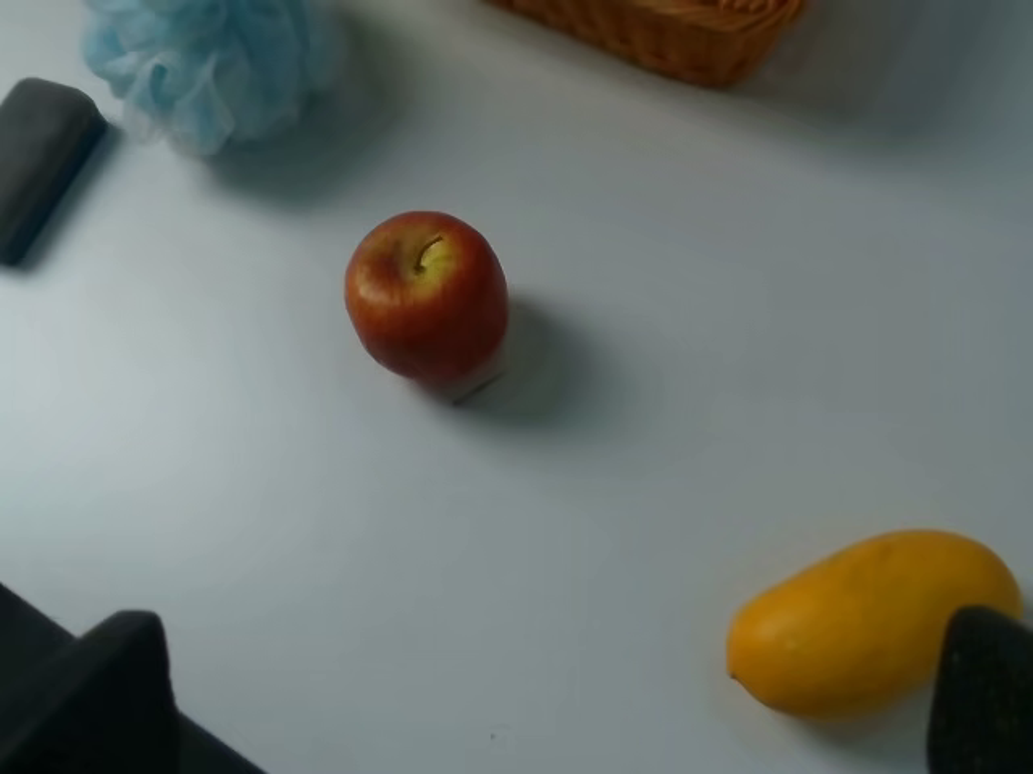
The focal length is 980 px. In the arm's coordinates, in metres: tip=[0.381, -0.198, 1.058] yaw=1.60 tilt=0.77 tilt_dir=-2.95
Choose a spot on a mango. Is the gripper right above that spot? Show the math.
Mango: at (874, 621)
Going straight down, the gripper lands at: (617, 724)
Offset right in the image ~ 0.099 m
Offset up in the image ~ 0.033 m
Image right, in the arm's axes = (cos(yaw), sin(yaw)) = (cos(1.60), sin(1.60)) = (-0.029, 1.000)
Image up, in the arm's axes = (-sin(yaw), cos(yaw)) = (-1.000, -0.029)
Move = offset right * image right + offset up * image up = 0.099 * (-0.029, 1.000) + 0.033 * (-1.000, -0.029) = (-0.036, 0.098) m
New position = tip + move = (0.381, -0.198) + (-0.036, 0.098) = (0.345, -0.100) m
Distance to move = sqrt((-0.036)**2 + 0.098**2) = 0.104 m
Lined up (within 0.02 m)? 0.104 >= 0.02, so no
